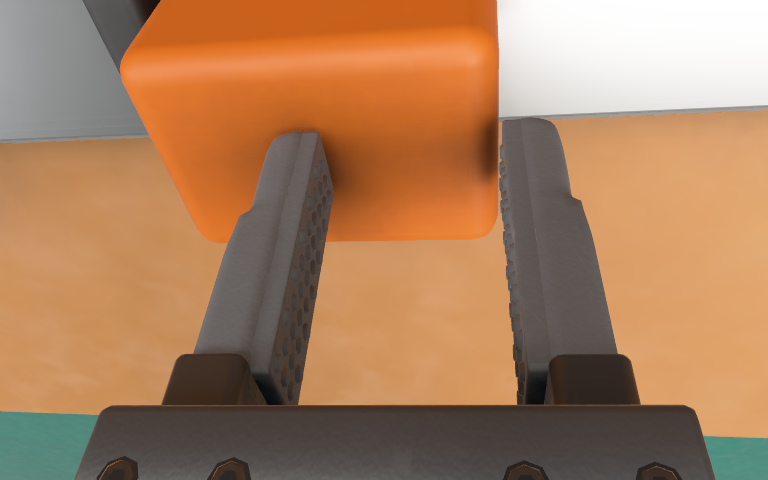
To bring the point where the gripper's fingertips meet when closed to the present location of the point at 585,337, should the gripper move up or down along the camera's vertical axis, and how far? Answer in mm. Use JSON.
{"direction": "down", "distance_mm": 31}

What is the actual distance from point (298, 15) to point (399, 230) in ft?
0.17

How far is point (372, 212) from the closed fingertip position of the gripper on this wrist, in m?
0.02

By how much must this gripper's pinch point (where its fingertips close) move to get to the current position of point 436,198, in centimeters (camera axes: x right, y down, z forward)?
(0.5, 0.8, 0.7)

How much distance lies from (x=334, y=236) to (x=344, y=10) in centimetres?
5.2

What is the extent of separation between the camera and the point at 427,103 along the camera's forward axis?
118 mm

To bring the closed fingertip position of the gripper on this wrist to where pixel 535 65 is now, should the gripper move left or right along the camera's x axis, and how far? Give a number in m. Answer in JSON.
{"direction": "right", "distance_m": 0.033}

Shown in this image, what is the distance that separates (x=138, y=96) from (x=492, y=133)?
7.1 centimetres

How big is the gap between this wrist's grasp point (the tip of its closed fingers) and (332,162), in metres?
0.02

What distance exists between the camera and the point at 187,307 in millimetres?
309

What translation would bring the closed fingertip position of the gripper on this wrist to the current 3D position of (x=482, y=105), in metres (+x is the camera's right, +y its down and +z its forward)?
(0.013, -0.008, -0.011)

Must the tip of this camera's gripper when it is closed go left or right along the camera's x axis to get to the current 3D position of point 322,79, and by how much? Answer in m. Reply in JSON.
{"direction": "left", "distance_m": 0.017}

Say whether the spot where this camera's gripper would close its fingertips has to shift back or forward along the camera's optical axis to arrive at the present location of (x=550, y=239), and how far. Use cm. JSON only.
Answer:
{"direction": "back", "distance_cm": 3.2}

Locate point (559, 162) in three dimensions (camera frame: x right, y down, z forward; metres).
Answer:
(0.031, -0.014, 0.110)

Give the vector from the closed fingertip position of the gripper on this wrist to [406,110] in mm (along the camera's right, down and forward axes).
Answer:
(-2, -8, -10)

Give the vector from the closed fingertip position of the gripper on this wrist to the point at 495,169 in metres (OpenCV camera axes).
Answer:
(0.018, 0.002, 0.004)

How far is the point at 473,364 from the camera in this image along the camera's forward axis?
1.056ft

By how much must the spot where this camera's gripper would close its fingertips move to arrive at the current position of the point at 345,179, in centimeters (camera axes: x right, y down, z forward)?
(-1.4, 0.4, 0.5)

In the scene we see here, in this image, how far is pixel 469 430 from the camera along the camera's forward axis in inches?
2.67

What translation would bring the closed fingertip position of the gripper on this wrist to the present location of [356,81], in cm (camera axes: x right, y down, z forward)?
(-1.1, -1.2, -1.3)
